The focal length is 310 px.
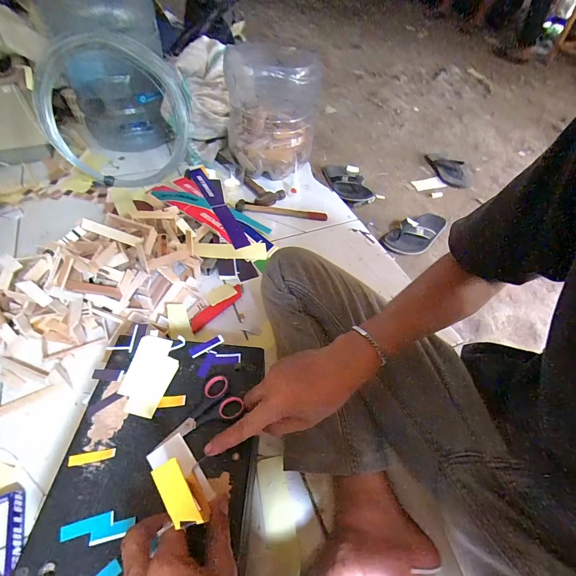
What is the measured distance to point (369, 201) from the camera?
3.613 feet

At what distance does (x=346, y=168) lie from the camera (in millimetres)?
1236

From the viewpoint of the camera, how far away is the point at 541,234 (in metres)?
0.301

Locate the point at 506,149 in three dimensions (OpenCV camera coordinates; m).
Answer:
(1.079, -0.683, 1.552)

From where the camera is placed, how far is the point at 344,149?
144.6 centimetres

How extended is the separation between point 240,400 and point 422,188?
3.839ft

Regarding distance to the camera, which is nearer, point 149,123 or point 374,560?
point 374,560

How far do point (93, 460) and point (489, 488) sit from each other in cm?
41.7

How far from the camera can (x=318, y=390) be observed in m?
0.329

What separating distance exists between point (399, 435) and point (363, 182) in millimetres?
876

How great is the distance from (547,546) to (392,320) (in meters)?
0.226

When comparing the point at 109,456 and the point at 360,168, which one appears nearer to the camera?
the point at 109,456

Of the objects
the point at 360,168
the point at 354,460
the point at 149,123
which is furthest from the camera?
the point at 360,168

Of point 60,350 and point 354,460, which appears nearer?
point 354,460

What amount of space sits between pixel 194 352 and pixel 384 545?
33.0 centimetres

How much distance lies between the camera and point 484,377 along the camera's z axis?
36.1cm

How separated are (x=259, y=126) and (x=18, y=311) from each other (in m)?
0.648

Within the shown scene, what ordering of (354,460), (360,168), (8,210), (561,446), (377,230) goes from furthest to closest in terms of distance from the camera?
(360,168) → (377,230) → (8,210) → (354,460) → (561,446)

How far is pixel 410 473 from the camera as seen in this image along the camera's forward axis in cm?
43.1

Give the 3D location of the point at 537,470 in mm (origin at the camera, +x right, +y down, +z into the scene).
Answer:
(228, 167, 288)

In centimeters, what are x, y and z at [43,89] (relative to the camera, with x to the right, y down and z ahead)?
(-56.9, -46.1, 73.3)

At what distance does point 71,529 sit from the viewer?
30.5 cm

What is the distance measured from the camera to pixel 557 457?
276 mm
